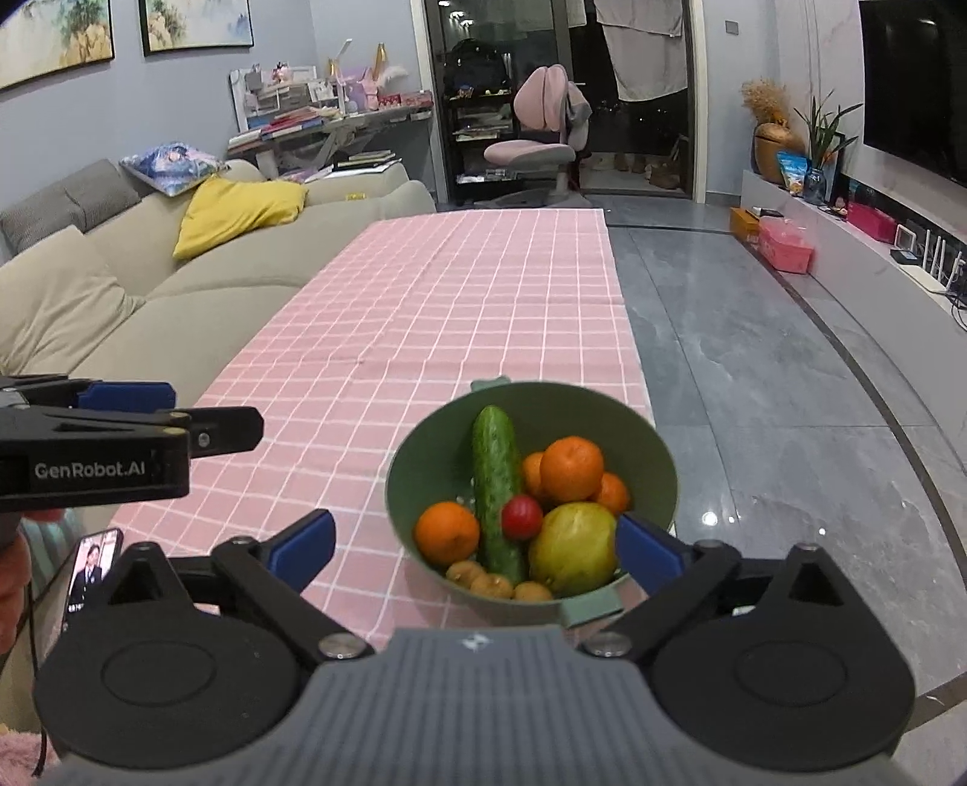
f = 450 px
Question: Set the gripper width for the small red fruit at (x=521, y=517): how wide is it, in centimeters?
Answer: 2.7 centimeters.

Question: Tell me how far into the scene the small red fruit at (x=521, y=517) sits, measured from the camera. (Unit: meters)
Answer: 0.287 meters.

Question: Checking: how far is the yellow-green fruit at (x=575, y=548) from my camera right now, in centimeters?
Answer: 26.8 centimeters.

